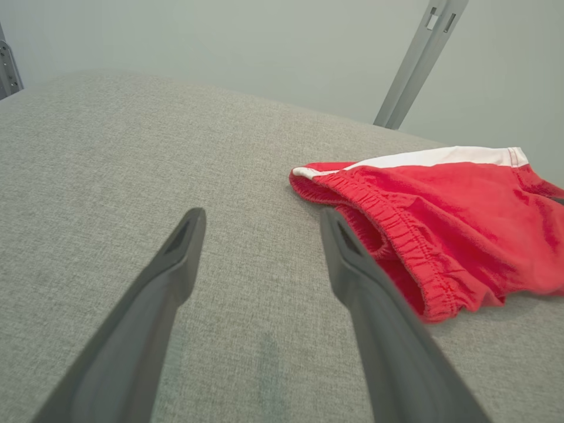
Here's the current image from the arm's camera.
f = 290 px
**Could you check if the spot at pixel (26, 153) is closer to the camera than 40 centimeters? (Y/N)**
Y.

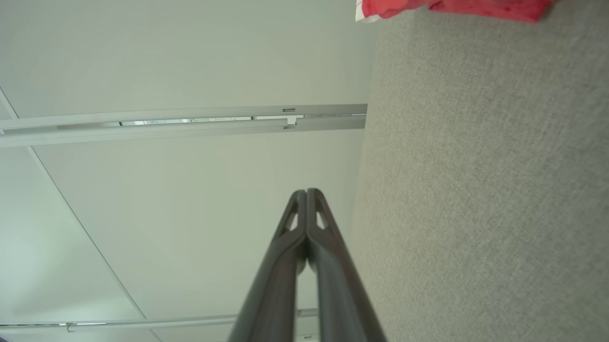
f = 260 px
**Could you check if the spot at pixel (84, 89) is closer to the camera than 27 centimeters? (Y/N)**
N.

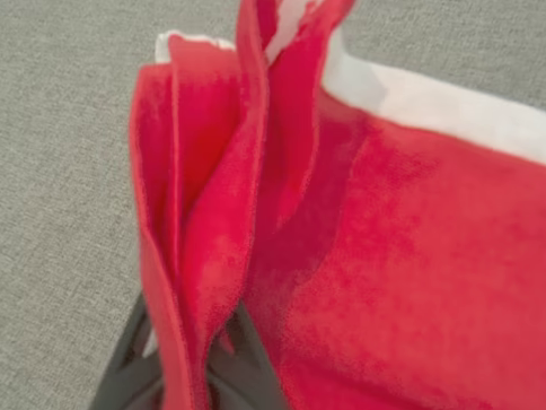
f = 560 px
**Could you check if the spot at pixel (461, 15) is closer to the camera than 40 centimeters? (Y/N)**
Y.

